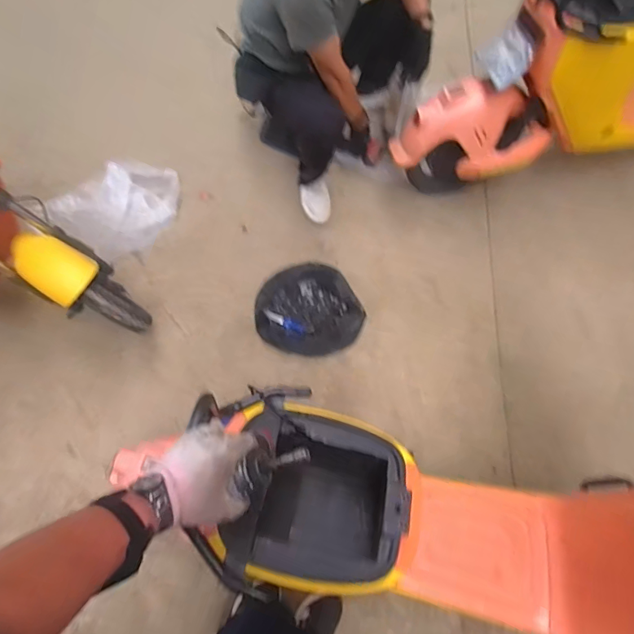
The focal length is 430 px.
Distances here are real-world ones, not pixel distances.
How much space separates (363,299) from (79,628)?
1207 millimetres

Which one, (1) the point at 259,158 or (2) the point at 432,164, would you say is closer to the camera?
(2) the point at 432,164

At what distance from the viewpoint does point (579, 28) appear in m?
0.983

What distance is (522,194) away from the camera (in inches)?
59.16

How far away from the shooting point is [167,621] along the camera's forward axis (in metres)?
1.143

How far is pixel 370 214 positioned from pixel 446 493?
2.985ft

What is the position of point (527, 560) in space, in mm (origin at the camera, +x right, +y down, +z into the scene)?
(459, 530, 949)

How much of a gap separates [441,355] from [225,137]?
1.114 m

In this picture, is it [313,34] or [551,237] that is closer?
[313,34]

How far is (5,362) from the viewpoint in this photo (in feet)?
4.250

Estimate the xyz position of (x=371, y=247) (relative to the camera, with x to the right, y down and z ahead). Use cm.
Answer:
(19.0, -23.9, 148.0)

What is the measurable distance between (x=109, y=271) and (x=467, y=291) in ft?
3.650

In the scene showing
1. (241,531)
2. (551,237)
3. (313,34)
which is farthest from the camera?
(551,237)

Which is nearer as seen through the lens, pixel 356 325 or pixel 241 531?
pixel 241 531

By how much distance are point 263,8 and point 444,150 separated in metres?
0.683

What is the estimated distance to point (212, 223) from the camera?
1520mm

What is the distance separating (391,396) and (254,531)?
0.780 metres

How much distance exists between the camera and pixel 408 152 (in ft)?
4.317

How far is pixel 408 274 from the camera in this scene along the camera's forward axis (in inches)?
56.67

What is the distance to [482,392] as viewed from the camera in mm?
1337

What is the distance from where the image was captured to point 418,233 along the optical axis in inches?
57.26

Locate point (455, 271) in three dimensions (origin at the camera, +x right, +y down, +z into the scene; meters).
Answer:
(0.460, -0.152, 1.429)

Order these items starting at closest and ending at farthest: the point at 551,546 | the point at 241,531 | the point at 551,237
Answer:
the point at 241,531 < the point at 551,546 < the point at 551,237
